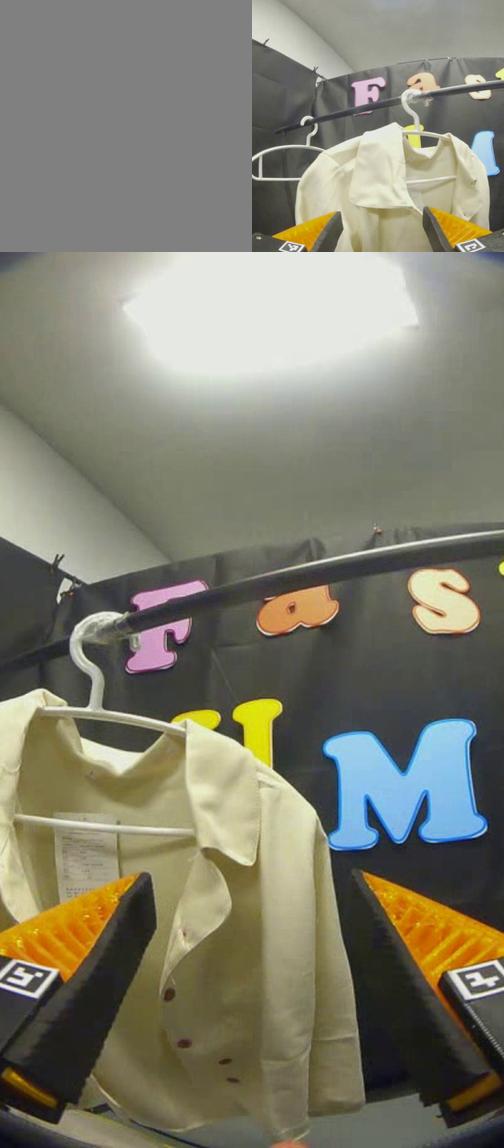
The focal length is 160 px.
Prompt: please estimate depth for the cream button-up shirt at (381, 189)
A: 5.9cm
B: 22.2cm
C: 11.5cm
Response: B: 22.2cm

Prompt: Please compare the spot at pixel (285, 208) and the black rail at (441, 93) and say which is nearer to the camera.
A: the spot at pixel (285, 208)
B: the black rail at (441, 93)
Response: B: the black rail at (441, 93)

Prompt: Say how far the black rail at (441, 93) is from the cream button-up shirt at (381, 189).
A: 46.7cm
B: 24.3cm
Response: B: 24.3cm

